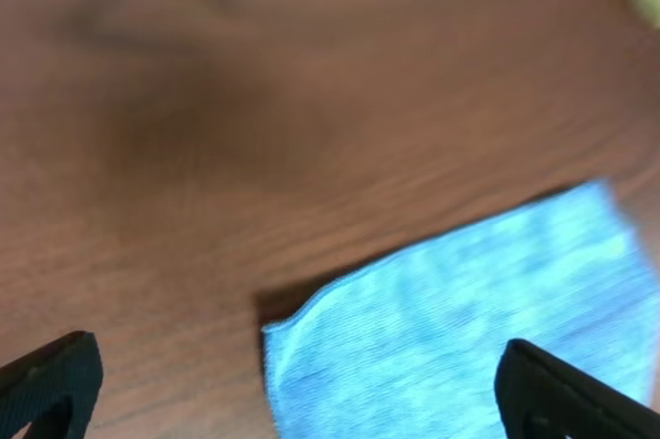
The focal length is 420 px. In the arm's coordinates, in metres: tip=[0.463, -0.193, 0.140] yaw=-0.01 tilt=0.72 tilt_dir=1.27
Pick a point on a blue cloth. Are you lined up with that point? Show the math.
Blue cloth: pixel (540, 277)
Where the gripper would land if it went straight down: (226, 325)
Offset right in the picture: about 0.219 m
Offset up in the picture: about 0.033 m
Picture right, in the arm's axes = (cos(yaw), sin(yaw)) = (cos(-0.01), sin(-0.01)) = (1.000, -0.010)
Picture up, in the arm's axes = (-sin(yaw), cos(yaw)) = (0.010, 1.000)
Move = offset right * picture right + offset up * picture up = 0.219 * (1.000, -0.010) + 0.033 * (0.010, 1.000) = (0.219, 0.031) m
New position = tip + move = (0.463, -0.193) + (0.219, 0.031) = (0.682, -0.162) m
Distance to move = sqrt(0.219^2 + 0.031^2) = 0.221 m
Lined up (within 0.02 m)? 0.221 >= 0.02, so no
